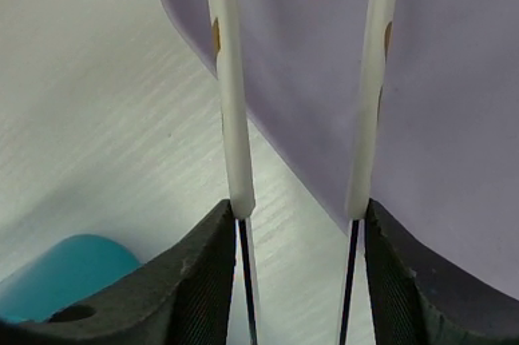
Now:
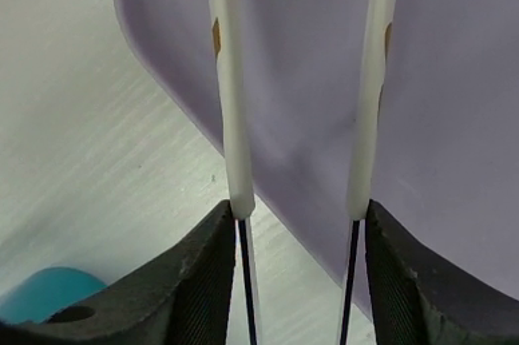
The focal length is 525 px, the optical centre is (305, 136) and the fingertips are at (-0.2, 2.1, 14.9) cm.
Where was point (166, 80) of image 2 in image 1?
[201, 49]
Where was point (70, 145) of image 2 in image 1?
[102, 113]
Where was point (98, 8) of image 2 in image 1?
out of view
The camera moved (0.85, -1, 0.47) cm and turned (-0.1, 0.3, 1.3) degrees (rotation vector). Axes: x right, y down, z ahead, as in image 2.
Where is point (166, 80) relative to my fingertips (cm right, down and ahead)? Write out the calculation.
Match in image 1: (201, 49)
Lens distortion: small
Corrected for the turn = (201, 49) rotated by (0.1, -0.3, -1.3) degrees = (196, 50)
Shift in x = 196 - 166 = 30 px
Pixels from centre = 196 - 305 = -109 px
Depth = (focal length * move right - pixels from centre * move ahead) / shift = (525 * 0.85 - (-109) * 0.47) / 30 = (446.25 - (-51.23)) / 30 = 497.48 / 30 = 16.6 cm
Right of the camera = (x - centre x) * depth / focal length = (166 - 305) * 16.6 / 525 = -4.4 cm
Down from the camera = (y - centre y) * depth / focal length = (80 - 136) * 16.6 / 525 = -1.8 cm
Offset = (right, down, depth) - fingertips = (-4.4, -1.8, 16.6) - (-0.2, 2.1, 14.9) = (-4.2, -3.9, 1.7) cm
Would closing now pinch that exact spot? no
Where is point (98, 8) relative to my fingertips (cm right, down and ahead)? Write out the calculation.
Match in image 1: out of view, so can't triangulate
Depth by eye ≈ 16.7 cm
Right of the camera = (x - centre x) * depth / focal length = (98 - 305) * 16.7 / 525 = -6.6 cm
Down from the camera = (y - centre y) * depth / focal length = (8 - 136) * 16.7 / 525 = -4.1 cm
Offset = (right, down, depth) - fingertips = (-6.6, -4.1, 16.7) - (-0.2, 2.1, 14.9) = (-6.4, -6.2, 1.8) cm
Would closing now pinch that exact spot? no
